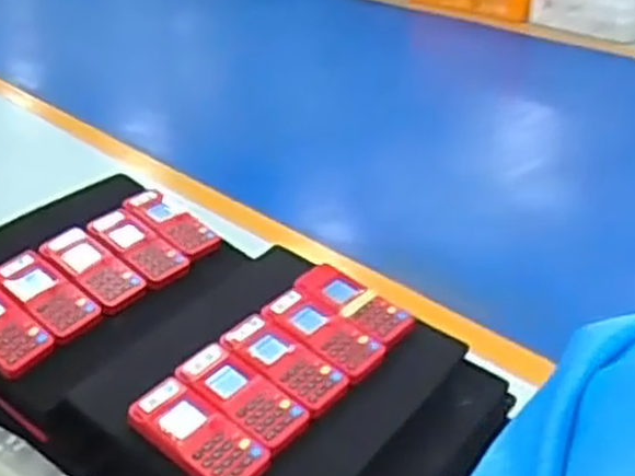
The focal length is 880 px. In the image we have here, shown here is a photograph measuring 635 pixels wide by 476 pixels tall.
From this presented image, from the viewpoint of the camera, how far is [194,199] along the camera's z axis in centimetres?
238.3

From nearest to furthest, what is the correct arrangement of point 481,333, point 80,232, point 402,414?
point 402,414
point 80,232
point 481,333

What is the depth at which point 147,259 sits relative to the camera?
989mm

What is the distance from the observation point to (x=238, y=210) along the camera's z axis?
2.335 meters

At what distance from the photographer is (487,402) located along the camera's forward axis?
94.3 centimetres

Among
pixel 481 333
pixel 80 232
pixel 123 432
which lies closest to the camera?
pixel 123 432

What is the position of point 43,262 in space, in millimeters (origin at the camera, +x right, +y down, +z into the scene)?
(-303, 28, 943)

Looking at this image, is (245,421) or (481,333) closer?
(245,421)

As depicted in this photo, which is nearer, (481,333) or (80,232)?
(80,232)

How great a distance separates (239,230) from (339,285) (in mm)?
1328

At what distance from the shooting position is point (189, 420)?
0.783 meters

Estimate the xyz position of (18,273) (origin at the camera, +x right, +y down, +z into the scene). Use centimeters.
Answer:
(-32.5, 4.0, 92.6)

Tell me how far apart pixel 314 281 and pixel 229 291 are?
0.362 ft

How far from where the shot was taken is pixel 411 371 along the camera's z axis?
2.994 feet

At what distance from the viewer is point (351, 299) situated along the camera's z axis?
0.954 meters

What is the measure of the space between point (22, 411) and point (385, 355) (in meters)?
0.372

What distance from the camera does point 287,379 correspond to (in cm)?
84.8

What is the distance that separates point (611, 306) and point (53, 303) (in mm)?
1739

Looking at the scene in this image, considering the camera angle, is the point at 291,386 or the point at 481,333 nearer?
the point at 291,386

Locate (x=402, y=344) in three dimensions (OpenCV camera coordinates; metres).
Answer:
(0.084, 0.107, 0.928)

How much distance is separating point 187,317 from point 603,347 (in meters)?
0.729

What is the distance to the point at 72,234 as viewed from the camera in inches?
38.63

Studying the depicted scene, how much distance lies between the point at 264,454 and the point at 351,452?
0.092 metres
